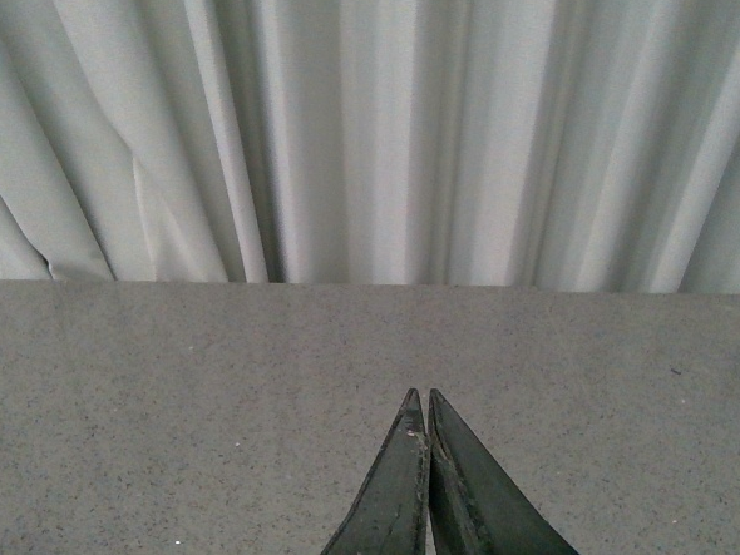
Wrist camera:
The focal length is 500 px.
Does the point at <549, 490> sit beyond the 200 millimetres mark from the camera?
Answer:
Yes.
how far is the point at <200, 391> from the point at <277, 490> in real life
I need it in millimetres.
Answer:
146
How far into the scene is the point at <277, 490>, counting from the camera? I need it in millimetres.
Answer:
388
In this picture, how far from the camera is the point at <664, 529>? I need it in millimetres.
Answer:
360
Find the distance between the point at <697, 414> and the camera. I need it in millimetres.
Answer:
458
